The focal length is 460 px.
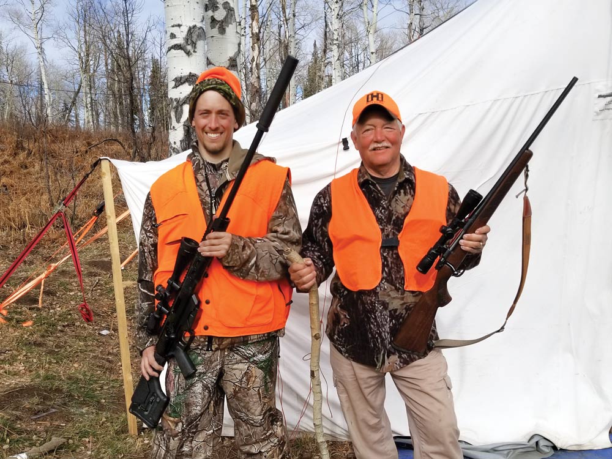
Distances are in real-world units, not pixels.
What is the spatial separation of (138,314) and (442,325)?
2206 millimetres

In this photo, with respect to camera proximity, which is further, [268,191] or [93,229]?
[93,229]

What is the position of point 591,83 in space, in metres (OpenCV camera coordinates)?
(1.93, -0.99, 3.13)

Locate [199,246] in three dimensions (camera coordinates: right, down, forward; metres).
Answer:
(-0.46, 0.07, 2.02)

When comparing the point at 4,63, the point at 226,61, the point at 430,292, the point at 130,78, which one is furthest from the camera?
the point at 4,63

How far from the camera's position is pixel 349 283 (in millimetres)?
2316

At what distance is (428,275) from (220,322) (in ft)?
3.39

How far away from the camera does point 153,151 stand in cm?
1341

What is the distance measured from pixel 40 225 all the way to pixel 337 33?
965 cm

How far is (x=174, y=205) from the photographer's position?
2170 mm

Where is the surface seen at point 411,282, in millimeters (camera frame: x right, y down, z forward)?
(512, 257, 2248)

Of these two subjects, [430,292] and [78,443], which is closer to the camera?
[430,292]

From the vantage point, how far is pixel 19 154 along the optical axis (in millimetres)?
12891

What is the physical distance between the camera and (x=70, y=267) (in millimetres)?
8141

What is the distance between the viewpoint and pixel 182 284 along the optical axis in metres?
2.12

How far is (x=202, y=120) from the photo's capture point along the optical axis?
2158 millimetres

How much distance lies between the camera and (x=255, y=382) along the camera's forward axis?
222 centimetres

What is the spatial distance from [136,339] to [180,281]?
0.44 metres

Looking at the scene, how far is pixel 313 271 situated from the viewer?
2.25 meters

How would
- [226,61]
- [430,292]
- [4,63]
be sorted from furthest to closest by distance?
[4,63] → [226,61] → [430,292]

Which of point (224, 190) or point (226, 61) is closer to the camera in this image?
point (224, 190)

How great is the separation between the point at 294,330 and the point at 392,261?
1.53m

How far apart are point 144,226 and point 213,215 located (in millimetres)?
363
